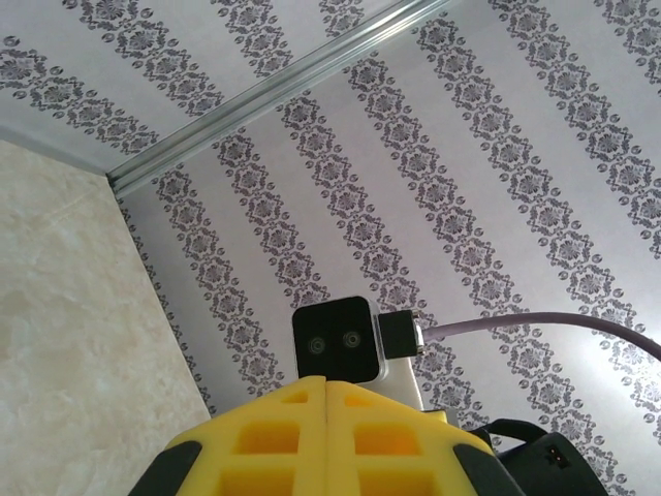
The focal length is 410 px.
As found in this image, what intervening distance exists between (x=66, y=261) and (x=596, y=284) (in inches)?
29.43

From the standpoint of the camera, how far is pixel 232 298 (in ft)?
2.334

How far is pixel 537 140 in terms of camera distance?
0.651 meters

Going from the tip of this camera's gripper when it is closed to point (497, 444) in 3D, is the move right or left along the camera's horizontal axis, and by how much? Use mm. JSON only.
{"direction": "right", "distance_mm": 242}

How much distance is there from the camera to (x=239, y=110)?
71.7cm

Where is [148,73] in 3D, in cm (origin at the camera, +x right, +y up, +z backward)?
(-24.7, 25.0, -56.7)

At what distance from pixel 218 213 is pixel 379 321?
1.911 feet

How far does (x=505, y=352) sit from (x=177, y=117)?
2.171 ft

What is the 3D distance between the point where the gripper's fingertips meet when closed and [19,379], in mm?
390

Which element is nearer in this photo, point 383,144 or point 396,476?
point 396,476

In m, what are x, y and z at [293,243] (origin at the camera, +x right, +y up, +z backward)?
(-0.051, 0.014, -0.704)

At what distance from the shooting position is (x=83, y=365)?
0.436 metres

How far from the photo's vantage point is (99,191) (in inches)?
25.14

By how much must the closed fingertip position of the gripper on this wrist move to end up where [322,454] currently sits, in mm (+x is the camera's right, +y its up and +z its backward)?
(-1, 4, 33)

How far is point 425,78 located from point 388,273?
1.109 feet

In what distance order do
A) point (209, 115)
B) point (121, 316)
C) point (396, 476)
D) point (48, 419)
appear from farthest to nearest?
point (209, 115) > point (121, 316) > point (48, 419) > point (396, 476)

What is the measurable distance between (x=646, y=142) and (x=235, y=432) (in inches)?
31.00

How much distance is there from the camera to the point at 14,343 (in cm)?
37.4

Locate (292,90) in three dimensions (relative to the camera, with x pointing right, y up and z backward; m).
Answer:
(-0.055, 0.285, -0.718)

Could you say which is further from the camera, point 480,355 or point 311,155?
point 311,155

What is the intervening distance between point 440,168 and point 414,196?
6.3 centimetres

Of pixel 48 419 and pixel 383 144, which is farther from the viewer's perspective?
pixel 383 144

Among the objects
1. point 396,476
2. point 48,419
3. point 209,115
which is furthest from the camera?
point 209,115

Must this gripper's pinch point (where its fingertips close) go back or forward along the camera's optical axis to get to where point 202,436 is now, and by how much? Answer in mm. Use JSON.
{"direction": "back", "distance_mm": 30}

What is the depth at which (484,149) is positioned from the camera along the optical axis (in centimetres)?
66.4

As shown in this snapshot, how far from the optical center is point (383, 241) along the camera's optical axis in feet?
2.228

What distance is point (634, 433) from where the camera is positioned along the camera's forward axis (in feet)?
1.969
